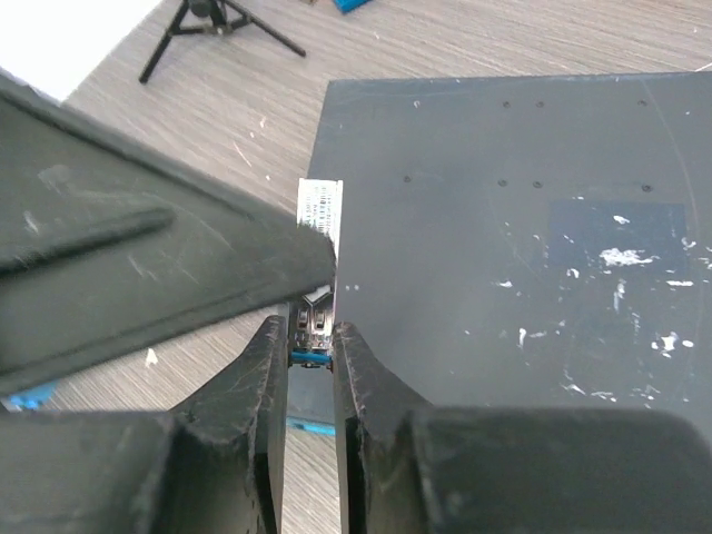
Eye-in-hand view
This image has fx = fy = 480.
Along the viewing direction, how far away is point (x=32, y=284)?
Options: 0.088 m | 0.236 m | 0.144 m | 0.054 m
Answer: 0.088 m
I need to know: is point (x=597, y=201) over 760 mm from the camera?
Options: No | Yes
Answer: No
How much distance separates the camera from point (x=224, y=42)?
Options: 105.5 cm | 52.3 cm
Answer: 52.3 cm
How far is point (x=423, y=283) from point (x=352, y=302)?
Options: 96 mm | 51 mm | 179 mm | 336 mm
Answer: 51 mm
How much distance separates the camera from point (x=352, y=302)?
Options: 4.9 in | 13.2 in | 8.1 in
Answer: 13.2 in
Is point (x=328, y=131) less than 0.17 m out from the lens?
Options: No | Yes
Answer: No
